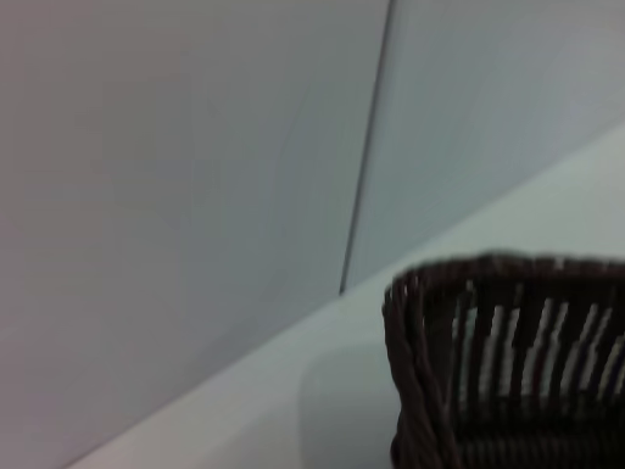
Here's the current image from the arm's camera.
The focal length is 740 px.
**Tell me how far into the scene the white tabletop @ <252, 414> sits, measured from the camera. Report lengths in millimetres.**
Estimated at 408 millimetres.

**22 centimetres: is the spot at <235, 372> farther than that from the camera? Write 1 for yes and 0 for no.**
1

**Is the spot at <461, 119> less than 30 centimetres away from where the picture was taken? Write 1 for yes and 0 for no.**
0

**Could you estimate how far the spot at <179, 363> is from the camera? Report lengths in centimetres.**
38.7 centimetres.

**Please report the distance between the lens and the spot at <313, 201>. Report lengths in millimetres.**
It's about 390 millimetres away.

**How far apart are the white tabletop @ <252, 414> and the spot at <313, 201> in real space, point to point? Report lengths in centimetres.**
Close to 12.2 centimetres.

